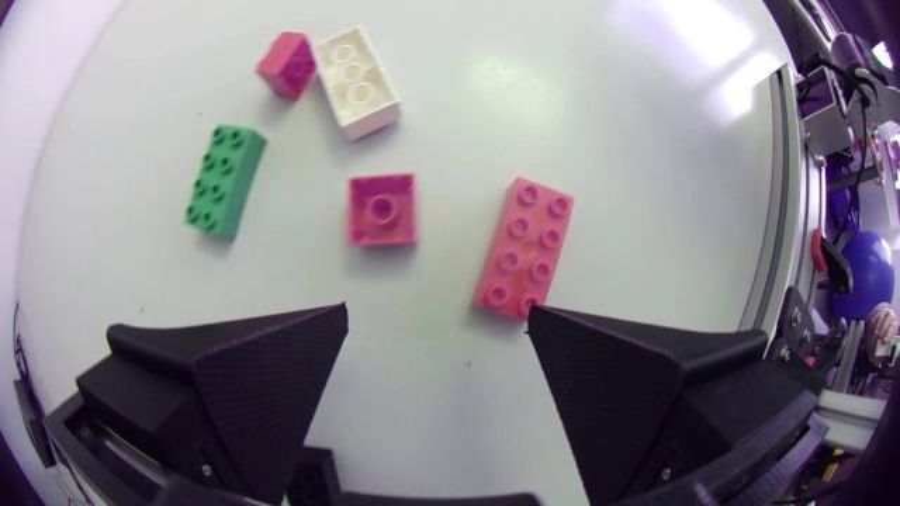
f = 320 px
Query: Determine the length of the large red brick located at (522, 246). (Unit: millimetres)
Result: 64 mm
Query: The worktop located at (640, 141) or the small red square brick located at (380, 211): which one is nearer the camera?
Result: the small red square brick
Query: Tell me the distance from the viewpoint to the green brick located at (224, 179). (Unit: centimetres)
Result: 14.9 cm
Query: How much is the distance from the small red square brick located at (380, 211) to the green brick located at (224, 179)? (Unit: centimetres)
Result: 9.5 cm
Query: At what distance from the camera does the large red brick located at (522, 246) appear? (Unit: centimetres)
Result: 14.1 cm
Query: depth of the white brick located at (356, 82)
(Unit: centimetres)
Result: 15.2 cm
